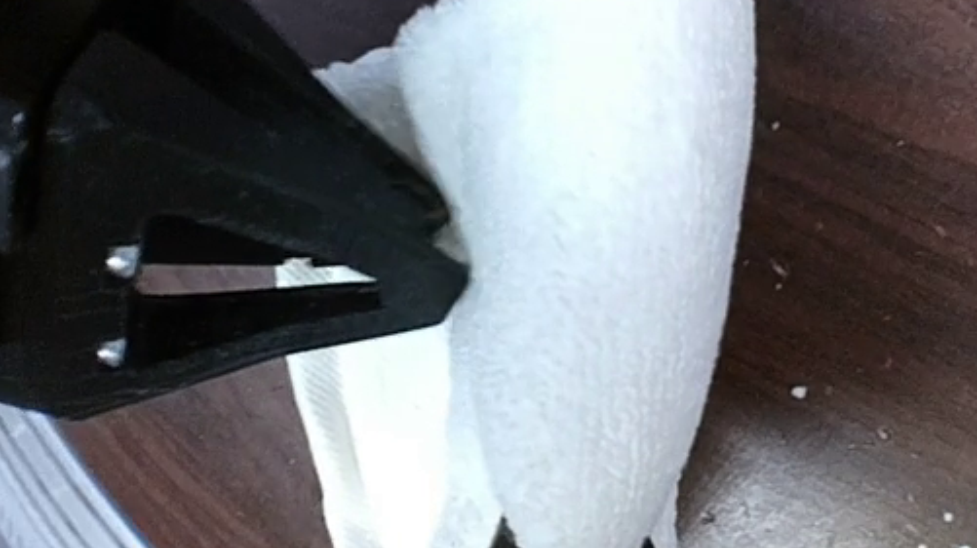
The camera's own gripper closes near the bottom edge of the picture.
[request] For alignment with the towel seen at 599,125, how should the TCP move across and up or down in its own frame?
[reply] Right by 0.3cm; up by 6.0cm.
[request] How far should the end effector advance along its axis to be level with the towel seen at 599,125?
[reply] About 1.6cm.
